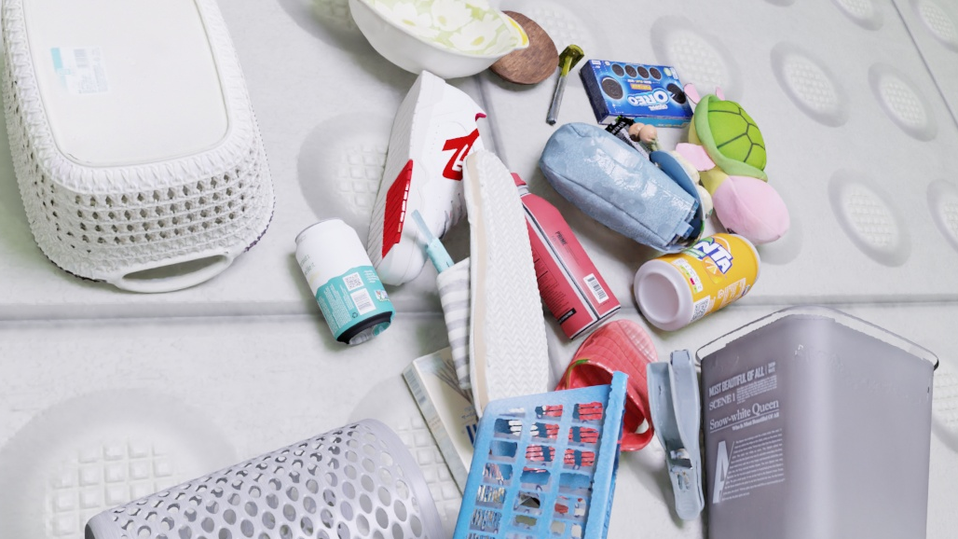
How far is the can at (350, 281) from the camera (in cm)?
73.0
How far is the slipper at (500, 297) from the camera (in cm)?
76.0
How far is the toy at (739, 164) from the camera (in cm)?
106.2
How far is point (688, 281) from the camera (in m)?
0.901
